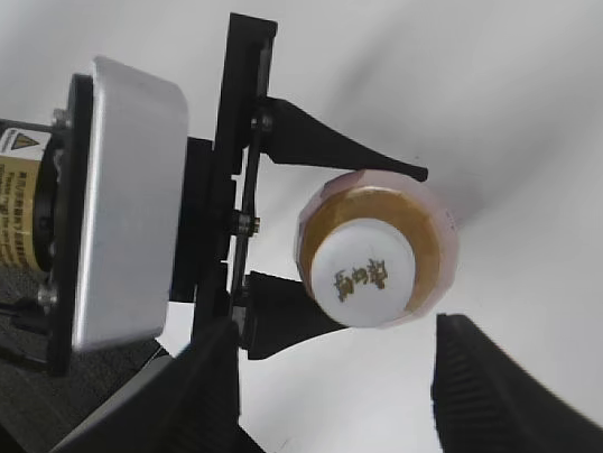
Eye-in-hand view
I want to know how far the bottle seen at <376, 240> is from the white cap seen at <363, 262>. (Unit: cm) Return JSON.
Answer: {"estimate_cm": 0.8}
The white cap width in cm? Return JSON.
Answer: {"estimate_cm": 3.3}
